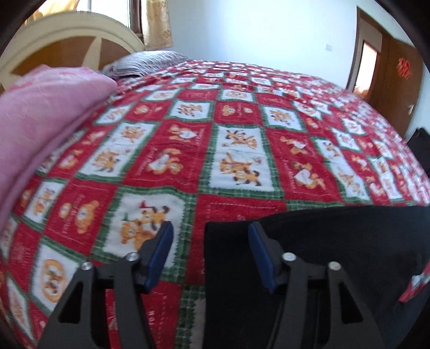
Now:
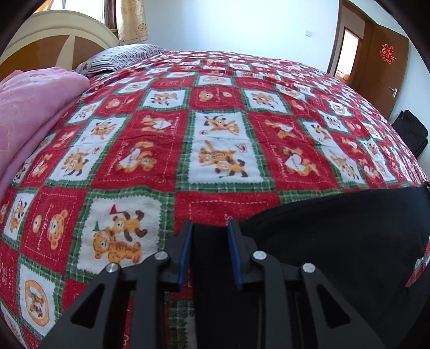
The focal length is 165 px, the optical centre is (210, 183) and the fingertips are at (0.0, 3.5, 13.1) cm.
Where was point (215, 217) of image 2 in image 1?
[229, 217]
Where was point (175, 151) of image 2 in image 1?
[200, 159]
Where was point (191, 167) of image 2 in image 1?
[213, 174]
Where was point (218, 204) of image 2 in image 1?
[233, 207]
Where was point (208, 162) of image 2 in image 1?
[228, 171]
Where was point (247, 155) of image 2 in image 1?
[262, 167]
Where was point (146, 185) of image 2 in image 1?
[173, 186]
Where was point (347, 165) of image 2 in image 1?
[353, 182]
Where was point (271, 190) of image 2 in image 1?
[280, 198]
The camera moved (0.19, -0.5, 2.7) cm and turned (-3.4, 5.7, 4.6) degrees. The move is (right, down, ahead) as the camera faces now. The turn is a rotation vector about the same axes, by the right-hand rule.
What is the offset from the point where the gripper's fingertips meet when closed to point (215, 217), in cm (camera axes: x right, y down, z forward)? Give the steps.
Same point in image 1: (229, 217)
Lens distortion: small
Corrected for the turn = (229, 217) rotated by (3.4, -5.7, -4.6) degrees = (215, 206)
Parallax in y = 206 - 217 = -11 px
Pixels from centre = 206 - 183 = 23 px
Depth = (focal length · move down - pixels from centre · move ahead) / parallax = (165 · (-0.5) - 23 · 2.7) / (-11) = (-82.5 - 62.1) / (-11) = -144.6 / (-11) = 13.1 cm
Right of the camera = (x - centre x) · depth / focal length = (215 - 210) · 13.1 / 165 = 0.4 cm
Down from the camera = (y - centre y) · depth / focal length = (217 - 183) · 13.1 / 165 = 2.7 cm
From the fingertips = (right, down, depth) - fingertips = (0.4, 2.7, 13.1) - (0.0, 3.5, 13.1) = (0.4, -0.8, 0.0) cm
Would closing now pinch that exact spot? yes
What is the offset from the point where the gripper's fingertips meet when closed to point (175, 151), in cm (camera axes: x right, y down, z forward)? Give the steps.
Same point in image 1: (200, 159)
Lens distortion: small
Corrected for the turn = (200, 159) rotated by (3.4, -5.7, -4.6) degrees = (181, 150)
Parallax in x = 181 - 175 = 6 px, too small to triangulate
Estimated depth ≈ 18.1 cm
Right of the camera = (x - centre x) · depth / focal length = (175 - 210) · 18.1 / 165 = -3.8 cm
Down from the camera = (y - centre y) · depth / focal length = (151 - 183) · 18.1 / 165 = -3.5 cm
From the fingertips = (right, down, depth) - fingertips = (-3.8, -3.5, 18.1) - (0.0, 3.5, 13.1) = (-3.8, -7.0, 5.0) cm
Would closing now pinch that exact spot? no
